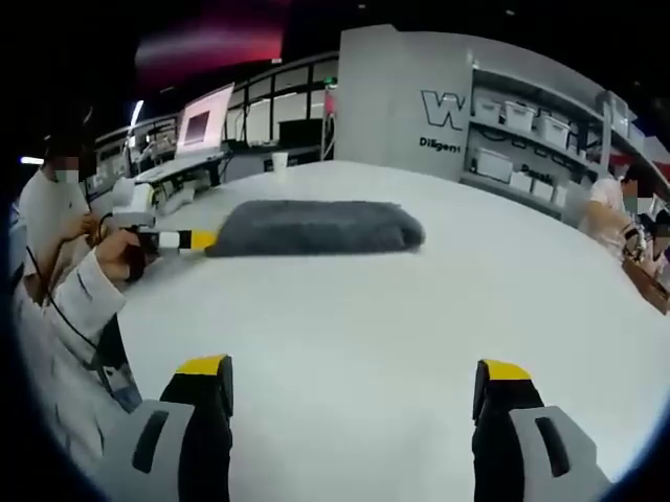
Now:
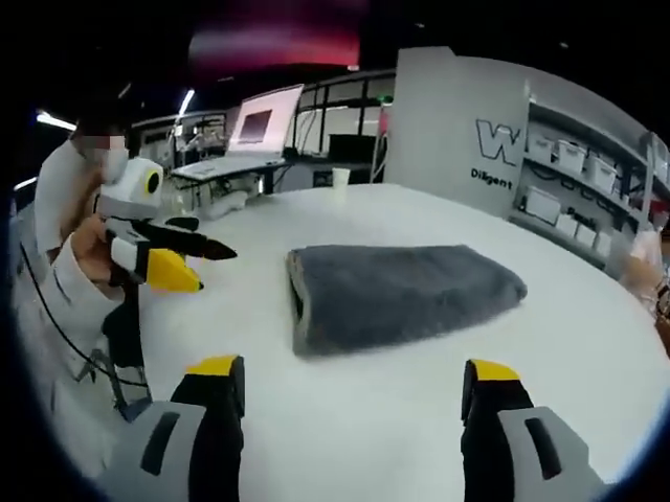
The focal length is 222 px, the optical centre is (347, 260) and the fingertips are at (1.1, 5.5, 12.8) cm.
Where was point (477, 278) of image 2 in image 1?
[365, 219]
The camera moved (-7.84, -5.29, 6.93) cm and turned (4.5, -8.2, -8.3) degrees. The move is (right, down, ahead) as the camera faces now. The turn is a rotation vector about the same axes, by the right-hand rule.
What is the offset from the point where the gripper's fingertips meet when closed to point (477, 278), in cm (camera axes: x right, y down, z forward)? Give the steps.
In image 1: (365, 219)
Lens distortion: too large to triangulate
Depth by eye ≈ 29.7 cm
Right of the camera ≈ 20.0 cm
Down from the camera ≈ 2.8 cm
From the fingertips = (right, down, depth) - fingertips = (20.0, 2.8, 29.7) - (1.1, 5.5, 12.8) = (18.9, -2.7, 16.9) cm
Between the fingers? no
